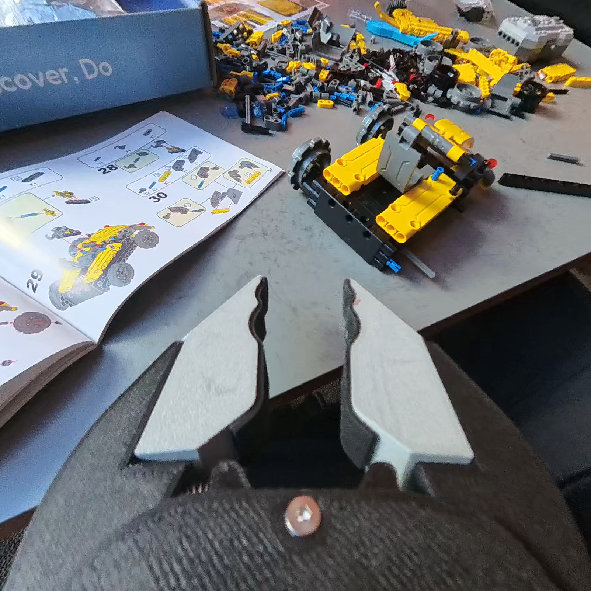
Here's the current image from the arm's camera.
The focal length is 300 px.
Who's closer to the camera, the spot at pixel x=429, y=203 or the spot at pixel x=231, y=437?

That would be the spot at pixel x=231, y=437.

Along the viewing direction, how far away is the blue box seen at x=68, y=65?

Close to 0.220 m.

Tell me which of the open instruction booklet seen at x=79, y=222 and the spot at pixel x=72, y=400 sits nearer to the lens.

It's the spot at pixel x=72, y=400.

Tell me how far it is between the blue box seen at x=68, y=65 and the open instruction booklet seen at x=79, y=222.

The distance is about 0.125 m.

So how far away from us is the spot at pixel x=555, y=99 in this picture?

Looks like 0.374 m.

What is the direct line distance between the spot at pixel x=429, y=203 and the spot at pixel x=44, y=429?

They're about 0.244 m apart.

